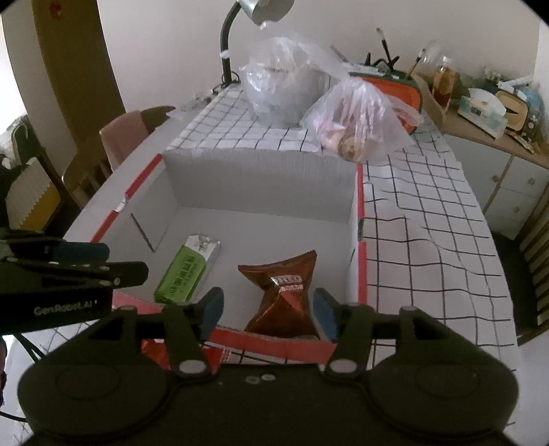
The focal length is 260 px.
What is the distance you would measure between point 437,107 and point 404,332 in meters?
0.71

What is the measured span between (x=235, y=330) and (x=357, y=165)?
22.7 centimetres

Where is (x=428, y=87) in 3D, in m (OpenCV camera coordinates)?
(0.479, -0.445, 0.573)

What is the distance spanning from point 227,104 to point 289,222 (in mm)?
494

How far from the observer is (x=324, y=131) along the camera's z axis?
0.47 m

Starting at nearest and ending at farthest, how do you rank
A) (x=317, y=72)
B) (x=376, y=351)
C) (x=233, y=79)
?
1. (x=376, y=351)
2. (x=317, y=72)
3. (x=233, y=79)

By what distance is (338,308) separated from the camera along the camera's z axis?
0.09 metres

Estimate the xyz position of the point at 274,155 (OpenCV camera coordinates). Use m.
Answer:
(0.005, -0.096, 0.307)

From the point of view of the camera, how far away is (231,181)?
0.35 m

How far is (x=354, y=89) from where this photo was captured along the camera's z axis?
0.39 m

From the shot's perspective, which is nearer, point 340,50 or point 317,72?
point 317,72

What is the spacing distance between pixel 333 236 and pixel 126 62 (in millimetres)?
1152

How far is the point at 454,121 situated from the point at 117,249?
2.845 ft

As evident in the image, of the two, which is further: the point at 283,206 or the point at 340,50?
the point at 340,50

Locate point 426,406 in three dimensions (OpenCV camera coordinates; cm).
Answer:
(3.3, 3.6, 3.7)

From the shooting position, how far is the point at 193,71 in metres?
0.84

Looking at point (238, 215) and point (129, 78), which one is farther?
point (129, 78)

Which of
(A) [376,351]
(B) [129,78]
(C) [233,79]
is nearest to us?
(A) [376,351]

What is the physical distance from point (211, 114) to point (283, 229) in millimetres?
462

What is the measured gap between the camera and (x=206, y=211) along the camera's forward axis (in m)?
0.40

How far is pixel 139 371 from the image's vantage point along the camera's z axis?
0.163 ft

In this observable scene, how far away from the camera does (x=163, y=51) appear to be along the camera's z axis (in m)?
0.77

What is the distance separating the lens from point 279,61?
0.48 metres
